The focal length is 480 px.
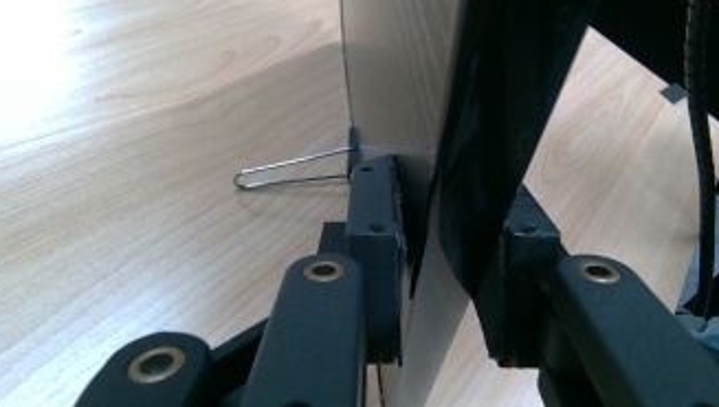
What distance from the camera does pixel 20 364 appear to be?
20.0 centimetres

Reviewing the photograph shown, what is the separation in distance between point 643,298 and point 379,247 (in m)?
0.041

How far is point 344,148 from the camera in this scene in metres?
0.317

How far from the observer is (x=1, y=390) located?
0.193 m

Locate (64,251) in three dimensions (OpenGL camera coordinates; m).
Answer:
(-0.138, -0.023, -0.230)

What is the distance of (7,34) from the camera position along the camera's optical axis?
292mm

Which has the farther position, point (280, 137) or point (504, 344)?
point (280, 137)

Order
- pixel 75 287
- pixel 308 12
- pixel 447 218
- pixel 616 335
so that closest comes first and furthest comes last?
pixel 616 335 → pixel 447 218 → pixel 75 287 → pixel 308 12

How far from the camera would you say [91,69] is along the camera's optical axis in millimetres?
296

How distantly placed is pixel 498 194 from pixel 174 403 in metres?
0.052

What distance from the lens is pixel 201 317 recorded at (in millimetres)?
231

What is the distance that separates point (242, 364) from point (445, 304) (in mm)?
46

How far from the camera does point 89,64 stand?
11.71 inches

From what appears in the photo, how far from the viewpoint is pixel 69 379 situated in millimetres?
202

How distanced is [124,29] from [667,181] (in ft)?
1.497

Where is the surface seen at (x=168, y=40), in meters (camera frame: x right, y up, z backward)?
(-0.130, 0.111, -0.330)

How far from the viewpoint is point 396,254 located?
8.4 centimetres

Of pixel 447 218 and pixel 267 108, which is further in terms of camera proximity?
pixel 267 108

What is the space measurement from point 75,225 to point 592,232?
1.086 feet

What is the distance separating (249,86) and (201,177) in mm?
84

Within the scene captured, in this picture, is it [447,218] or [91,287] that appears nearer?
[447,218]

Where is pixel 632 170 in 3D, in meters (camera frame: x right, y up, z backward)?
(0.241, 0.029, -0.408)

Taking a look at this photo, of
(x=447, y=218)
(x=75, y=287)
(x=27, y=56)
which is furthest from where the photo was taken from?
(x=27, y=56)
